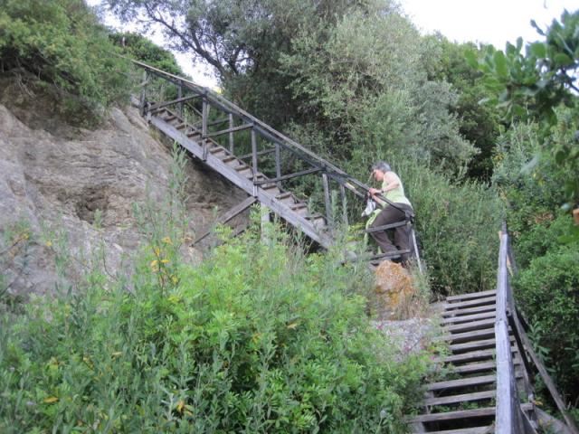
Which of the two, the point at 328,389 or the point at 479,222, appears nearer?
the point at 328,389

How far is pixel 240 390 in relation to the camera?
13.2ft

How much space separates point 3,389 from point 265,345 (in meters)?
1.43

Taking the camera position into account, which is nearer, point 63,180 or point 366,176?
point 63,180

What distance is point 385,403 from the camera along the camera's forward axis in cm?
461

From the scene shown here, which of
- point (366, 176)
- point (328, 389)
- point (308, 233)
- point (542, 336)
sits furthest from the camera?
point (366, 176)

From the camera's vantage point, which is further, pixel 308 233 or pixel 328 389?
pixel 308 233

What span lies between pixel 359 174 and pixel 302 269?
24.3ft

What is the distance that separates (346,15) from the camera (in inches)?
562

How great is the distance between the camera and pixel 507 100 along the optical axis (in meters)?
2.05

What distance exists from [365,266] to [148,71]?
26.6 ft

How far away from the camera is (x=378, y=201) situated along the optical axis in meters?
10.0

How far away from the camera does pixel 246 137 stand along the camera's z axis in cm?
1510

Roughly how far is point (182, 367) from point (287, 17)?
12235 mm

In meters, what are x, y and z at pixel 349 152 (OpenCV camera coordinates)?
(1.24, -1.34, 13.27)

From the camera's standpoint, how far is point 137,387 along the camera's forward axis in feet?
10.7

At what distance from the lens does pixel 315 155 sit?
1068 centimetres

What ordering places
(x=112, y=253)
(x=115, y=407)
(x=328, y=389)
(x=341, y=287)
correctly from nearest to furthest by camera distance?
(x=115, y=407) → (x=328, y=389) → (x=341, y=287) → (x=112, y=253)

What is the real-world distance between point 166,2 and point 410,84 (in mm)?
6743

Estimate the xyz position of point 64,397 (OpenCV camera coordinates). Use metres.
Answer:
(-0.98, 0.79, 2.79)

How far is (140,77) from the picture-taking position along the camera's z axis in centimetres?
1161

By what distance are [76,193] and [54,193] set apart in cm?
36

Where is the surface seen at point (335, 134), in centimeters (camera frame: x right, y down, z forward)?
(96, -175, 1355)
